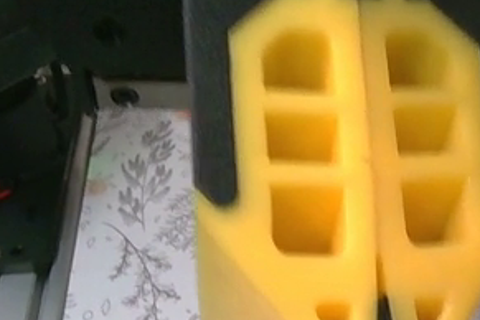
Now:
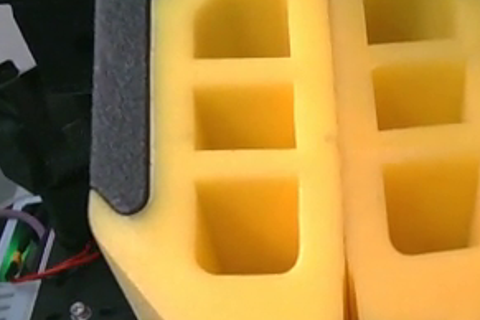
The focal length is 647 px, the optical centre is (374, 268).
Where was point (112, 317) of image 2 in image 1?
[23, 257]
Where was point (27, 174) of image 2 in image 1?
out of view
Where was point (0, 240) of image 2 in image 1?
out of view
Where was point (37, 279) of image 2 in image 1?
out of view
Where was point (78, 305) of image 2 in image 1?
out of view
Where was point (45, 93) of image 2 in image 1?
out of view
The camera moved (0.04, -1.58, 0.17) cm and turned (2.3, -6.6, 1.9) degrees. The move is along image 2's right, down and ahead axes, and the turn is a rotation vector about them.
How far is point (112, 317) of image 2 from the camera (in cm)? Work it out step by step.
Same point in image 1: (23, 257)
Lens distortion: small
With the camera's turn undone = (23, 257) rotated by (-2.3, 6.6, -1.9) degrees = (114, 293)
Shift in y = 293 - 317 = -24 px
Pixels from centre = 293 - 268 = 25 px
Depth = (focal length * move down - pixels from centre * move ahead) / shift = (647 * (-1.58) - 25 * 0.17) / (-24) = (-1022.26 - 4.25) / (-24) = -1026.51 / (-24) = 42.8 cm
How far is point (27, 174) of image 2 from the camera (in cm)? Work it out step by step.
Same point in image 1: out of view, so can't triangulate
Depth: about 38.4 cm
